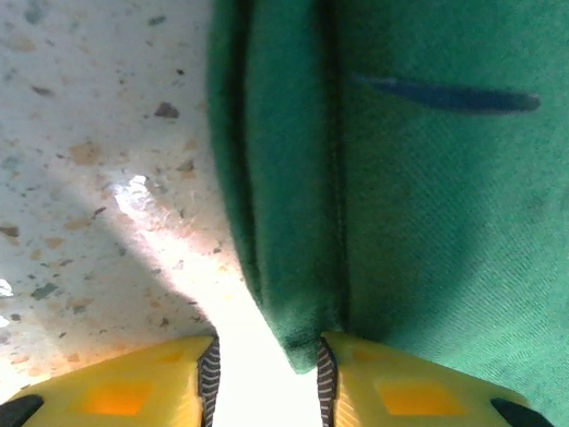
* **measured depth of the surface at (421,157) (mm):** 68
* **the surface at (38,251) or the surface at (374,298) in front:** surface at (38,251)
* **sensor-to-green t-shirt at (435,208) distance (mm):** 75
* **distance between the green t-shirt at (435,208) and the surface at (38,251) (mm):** 63
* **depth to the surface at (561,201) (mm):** 92
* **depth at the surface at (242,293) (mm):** 84
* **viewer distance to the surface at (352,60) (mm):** 58
